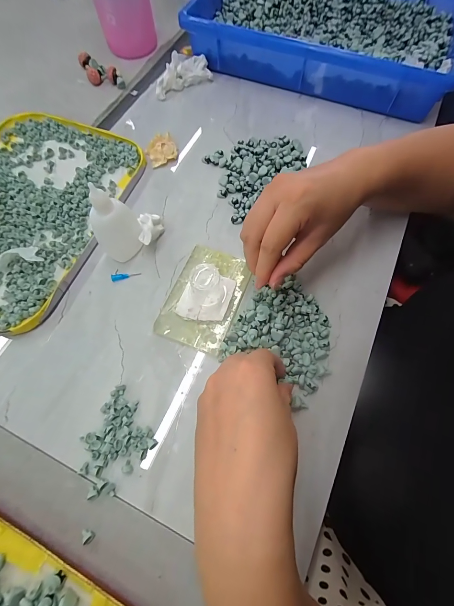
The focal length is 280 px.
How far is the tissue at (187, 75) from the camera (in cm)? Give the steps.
Endpoints: (155, 94), (211, 72)
True span ~ 8.8 cm
Span in pixels = sqrt((211 - 155)**2 + (94 - 72)**2) = 60 px
Distance = focal length * true span / span in pixels = 280 * 8.8 / 60 = 41.1 cm
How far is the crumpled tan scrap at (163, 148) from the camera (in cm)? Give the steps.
Endpoints: (146, 156), (175, 143)
True span ~ 4.1 cm
Span in pixels = sqrt((175 - 146)**2 + (156 - 143)**2) = 32 px
Distance = focal length * true span / span in pixels = 280 * 4.1 / 32 = 35.9 cm
